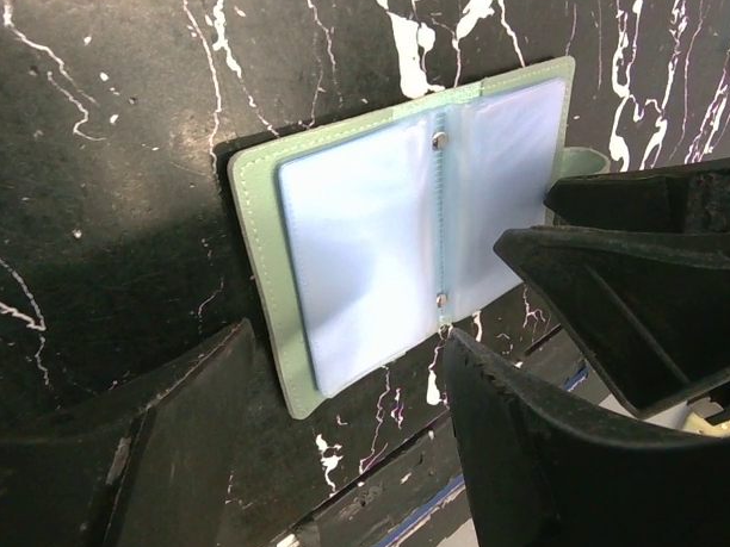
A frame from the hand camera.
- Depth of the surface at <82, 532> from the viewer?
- 0.061 m
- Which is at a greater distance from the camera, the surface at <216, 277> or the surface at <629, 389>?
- the surface at <629, 389>
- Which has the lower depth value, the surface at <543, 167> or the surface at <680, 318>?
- the surface at <680, 318>
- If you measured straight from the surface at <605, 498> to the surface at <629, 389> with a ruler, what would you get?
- 0.125 m
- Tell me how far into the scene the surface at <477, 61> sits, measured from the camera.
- 0.172 m
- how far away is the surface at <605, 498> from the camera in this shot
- 0.056 m
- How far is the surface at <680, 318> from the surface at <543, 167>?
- 0.090 m
